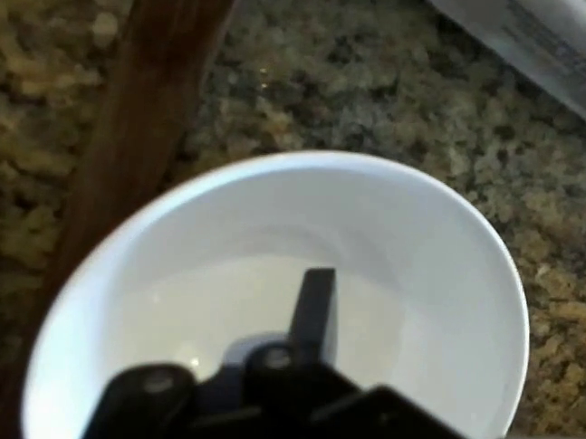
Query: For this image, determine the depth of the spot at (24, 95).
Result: around 19.1cm
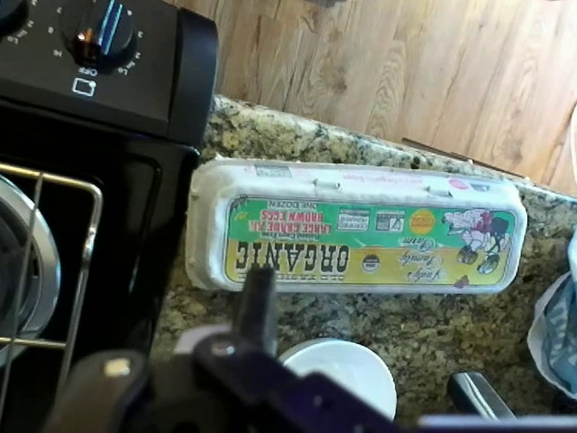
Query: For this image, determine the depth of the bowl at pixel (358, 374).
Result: around 52.1cm
